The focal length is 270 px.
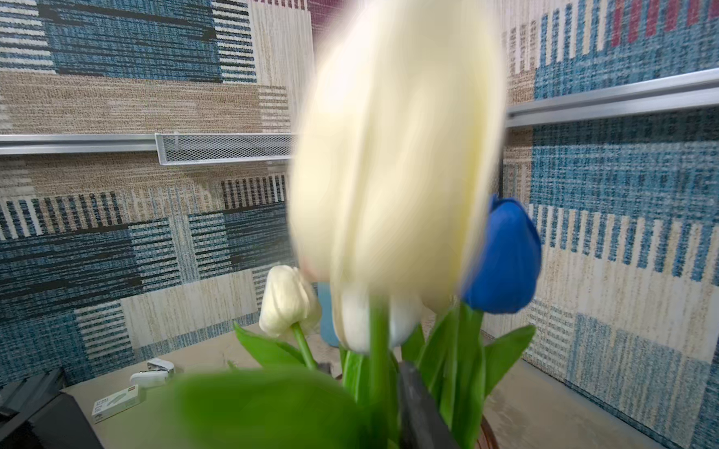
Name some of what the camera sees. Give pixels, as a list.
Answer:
- cream tulip (397,152)

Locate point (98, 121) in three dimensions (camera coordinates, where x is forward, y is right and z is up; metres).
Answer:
(0.515, -0.478, 0.177)

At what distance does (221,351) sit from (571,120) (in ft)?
2.237

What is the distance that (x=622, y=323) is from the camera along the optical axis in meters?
0.362

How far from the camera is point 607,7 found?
1.038 feet

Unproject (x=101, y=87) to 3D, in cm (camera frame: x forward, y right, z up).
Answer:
(50.8, -46.7, 23.2)

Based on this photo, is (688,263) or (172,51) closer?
(688,263)

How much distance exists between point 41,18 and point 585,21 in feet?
2.667

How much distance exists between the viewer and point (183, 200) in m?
0.598

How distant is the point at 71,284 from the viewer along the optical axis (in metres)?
0.538

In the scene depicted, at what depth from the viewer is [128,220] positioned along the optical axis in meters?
0.561

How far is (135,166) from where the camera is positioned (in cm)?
55.1

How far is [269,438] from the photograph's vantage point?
0.066m

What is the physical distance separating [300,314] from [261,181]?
1.852ft

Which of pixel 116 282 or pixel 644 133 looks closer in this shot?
pixel 644 133

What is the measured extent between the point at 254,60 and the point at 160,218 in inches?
14.90

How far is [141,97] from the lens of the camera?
53.7cm

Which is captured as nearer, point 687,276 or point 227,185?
point 687,276
